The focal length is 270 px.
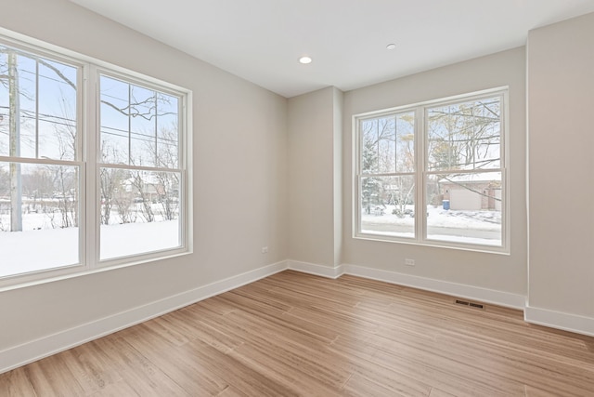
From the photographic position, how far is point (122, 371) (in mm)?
1982

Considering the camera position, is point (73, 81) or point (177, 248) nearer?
point (73, 81)

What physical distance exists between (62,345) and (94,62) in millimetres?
2455

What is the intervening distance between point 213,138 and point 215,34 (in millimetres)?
1153

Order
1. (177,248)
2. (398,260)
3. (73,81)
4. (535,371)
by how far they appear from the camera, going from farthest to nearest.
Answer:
(398,260)
(177,248)
(73,81)
(535,371)

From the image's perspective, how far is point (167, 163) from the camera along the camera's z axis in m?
3.14

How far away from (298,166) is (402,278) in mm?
2294

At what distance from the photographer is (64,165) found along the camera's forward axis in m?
2.38

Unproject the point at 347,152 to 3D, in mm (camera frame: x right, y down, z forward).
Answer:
(802, -735, 4348)

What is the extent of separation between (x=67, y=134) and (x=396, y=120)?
12.7ft

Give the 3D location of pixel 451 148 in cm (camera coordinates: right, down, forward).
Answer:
(200, -65, 356)

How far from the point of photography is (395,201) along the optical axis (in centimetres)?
402

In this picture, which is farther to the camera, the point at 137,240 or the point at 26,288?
the point at 137,240

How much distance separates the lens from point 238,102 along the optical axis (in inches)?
151

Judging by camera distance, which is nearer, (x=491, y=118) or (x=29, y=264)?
(x=29, y=264)

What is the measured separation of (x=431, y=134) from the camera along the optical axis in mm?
3721

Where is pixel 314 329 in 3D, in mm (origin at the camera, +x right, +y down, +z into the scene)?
(161, 1231, 2580)

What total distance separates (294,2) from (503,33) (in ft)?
7.10

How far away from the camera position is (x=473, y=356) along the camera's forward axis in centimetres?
214

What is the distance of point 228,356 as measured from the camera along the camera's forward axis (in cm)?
216

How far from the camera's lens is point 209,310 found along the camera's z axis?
300cm

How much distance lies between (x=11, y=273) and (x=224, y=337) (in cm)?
172

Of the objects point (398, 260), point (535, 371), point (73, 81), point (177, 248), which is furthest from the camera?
point (398, 260)
